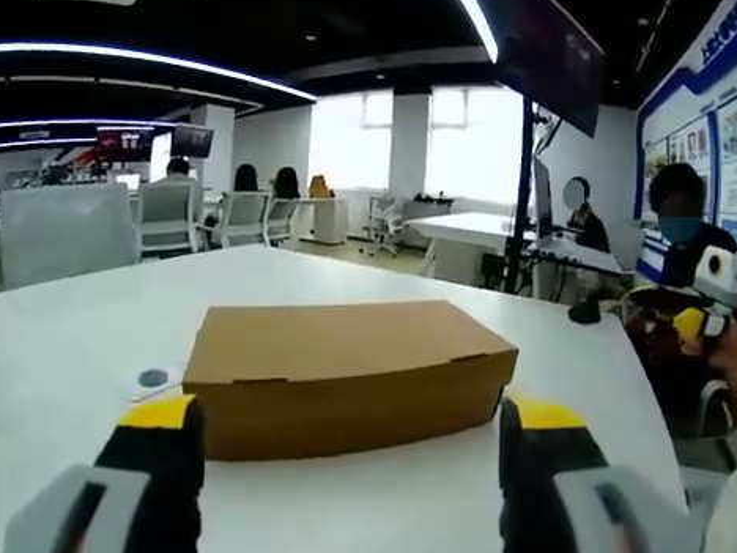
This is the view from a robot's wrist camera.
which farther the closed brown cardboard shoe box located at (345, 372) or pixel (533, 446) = The closed brown cardboard shoe box located at (345, 372)
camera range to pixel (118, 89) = 3.6 m
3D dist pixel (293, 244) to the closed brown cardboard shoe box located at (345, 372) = 4.8 m
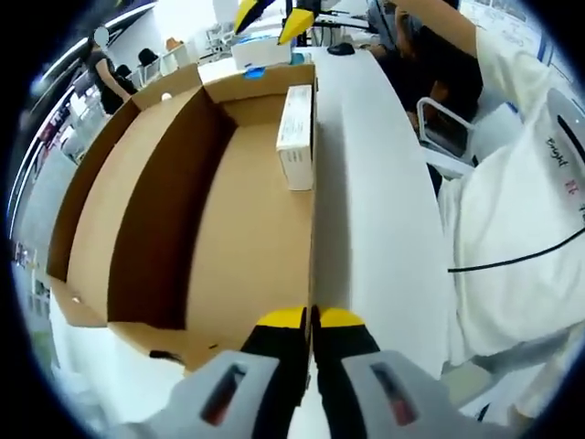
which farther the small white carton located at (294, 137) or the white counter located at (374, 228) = The white counter
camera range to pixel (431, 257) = 0.2 m
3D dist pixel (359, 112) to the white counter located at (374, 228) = 0.2 m
